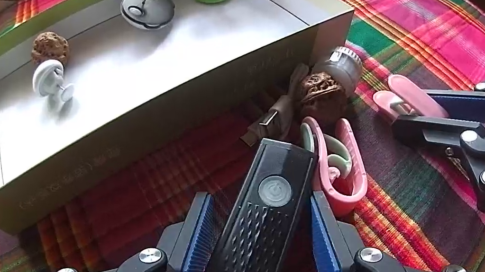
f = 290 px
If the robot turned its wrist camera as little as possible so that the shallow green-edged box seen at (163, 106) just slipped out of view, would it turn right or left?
right
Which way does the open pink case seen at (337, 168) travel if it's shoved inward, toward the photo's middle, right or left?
left
